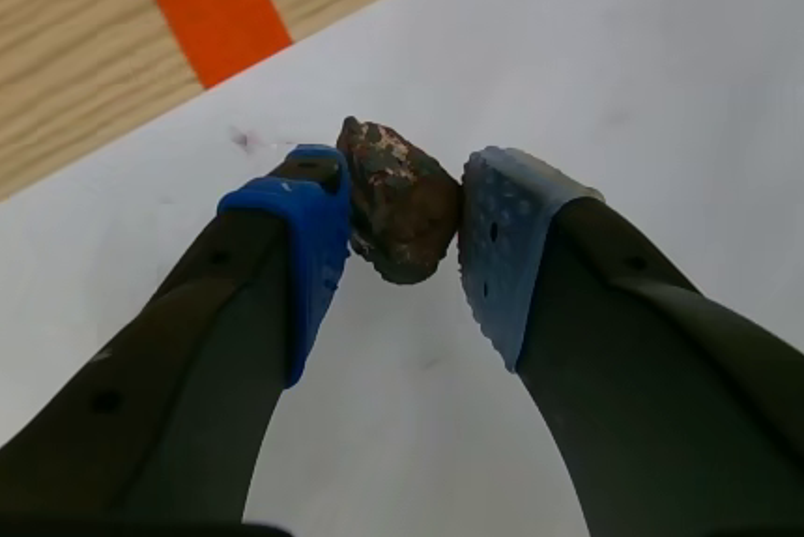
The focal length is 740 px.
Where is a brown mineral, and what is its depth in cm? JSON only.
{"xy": [397, 203], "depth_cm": 14.1}
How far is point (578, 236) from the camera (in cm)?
10.6
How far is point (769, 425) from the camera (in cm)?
6.9
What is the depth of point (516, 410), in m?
0.164
